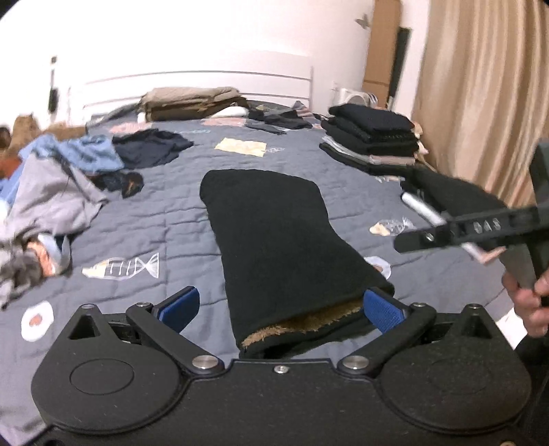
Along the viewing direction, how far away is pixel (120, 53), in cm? Pixel (120, 53) sits about 116.2 cm away.
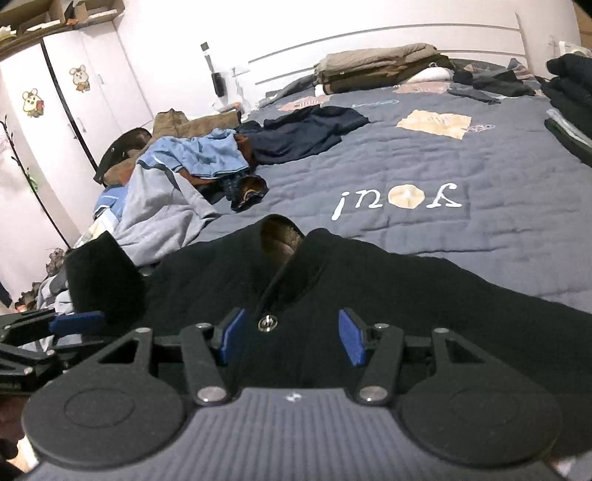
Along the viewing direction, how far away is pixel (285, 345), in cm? Pixel (285, 345) sits about 22.4 cm away.
